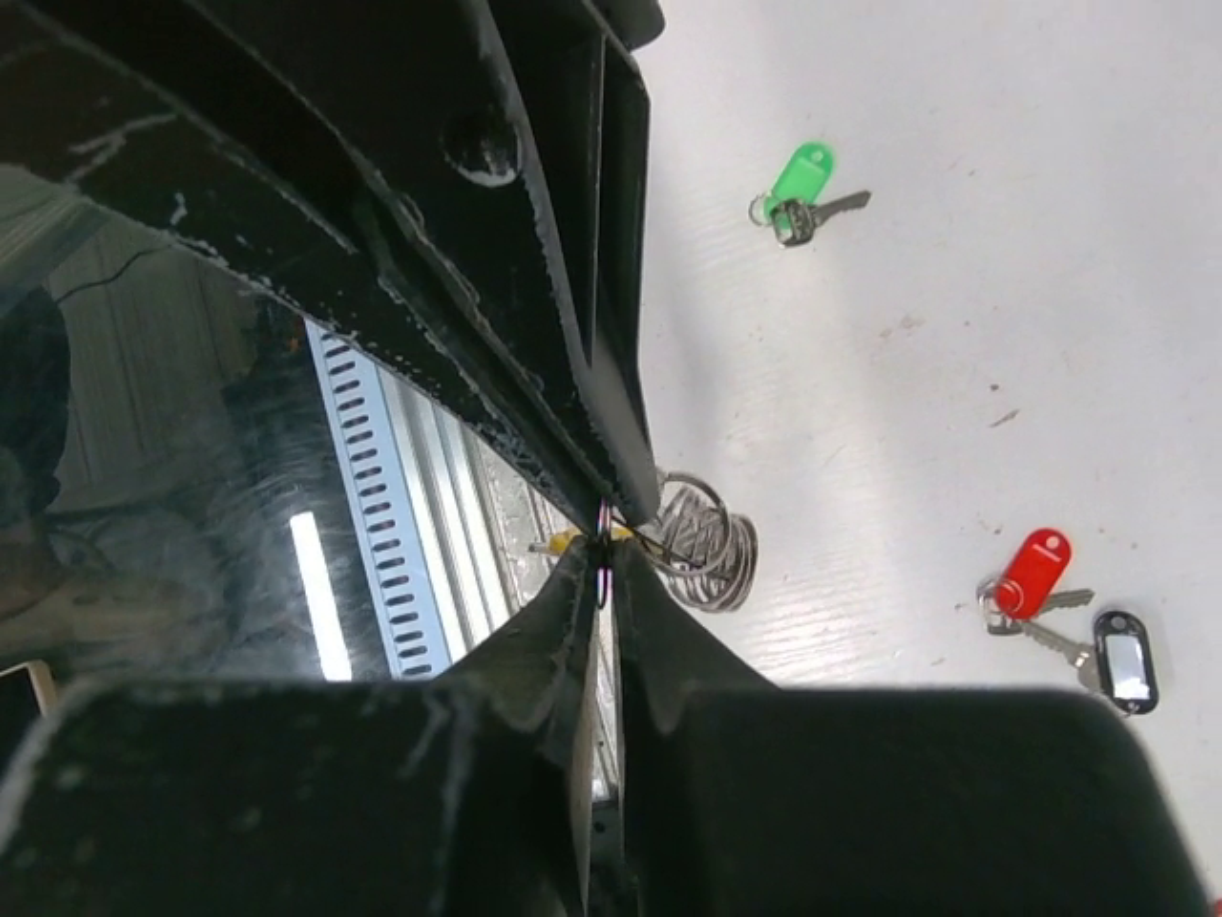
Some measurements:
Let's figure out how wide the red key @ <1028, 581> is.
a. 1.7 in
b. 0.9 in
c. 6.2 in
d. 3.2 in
b
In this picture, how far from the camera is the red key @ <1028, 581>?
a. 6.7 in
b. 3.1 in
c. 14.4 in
c
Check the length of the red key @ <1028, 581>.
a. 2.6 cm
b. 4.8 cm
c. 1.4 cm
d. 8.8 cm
b
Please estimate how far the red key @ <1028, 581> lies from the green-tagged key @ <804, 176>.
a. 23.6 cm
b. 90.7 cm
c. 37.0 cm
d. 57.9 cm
a
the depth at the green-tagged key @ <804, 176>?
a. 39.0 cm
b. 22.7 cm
a
